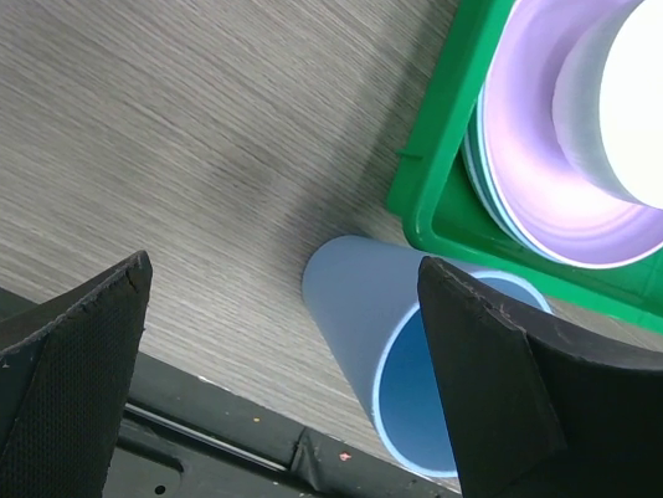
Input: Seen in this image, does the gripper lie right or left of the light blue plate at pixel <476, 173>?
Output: Left
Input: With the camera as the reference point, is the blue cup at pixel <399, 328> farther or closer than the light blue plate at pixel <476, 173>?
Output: Closer
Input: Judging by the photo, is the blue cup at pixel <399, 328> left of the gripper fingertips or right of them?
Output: Right
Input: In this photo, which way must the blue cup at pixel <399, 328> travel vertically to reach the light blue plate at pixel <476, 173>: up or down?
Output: Up
